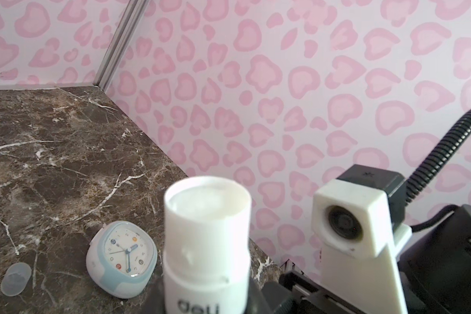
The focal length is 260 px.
I need the width of the small pale-blue clock.
A: 3.8 inches B: 7.7 inches
Answer: A
I'd like to know which is nearer the camera: the small pale-blue clock or the uncapped white glue stick.
A: the small pale-blue clock B: the uncapped white glue stick
Answer: B
